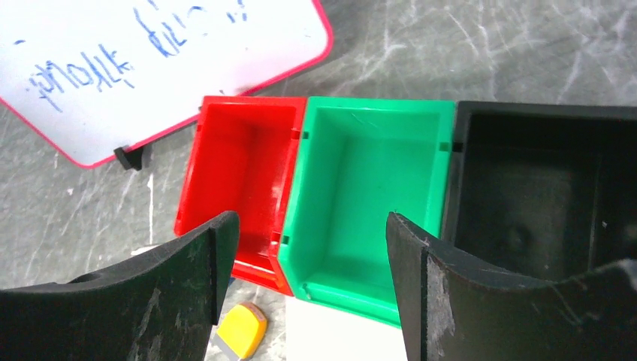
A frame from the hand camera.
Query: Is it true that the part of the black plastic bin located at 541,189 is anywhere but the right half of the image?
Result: no
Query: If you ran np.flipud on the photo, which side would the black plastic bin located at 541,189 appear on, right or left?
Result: right
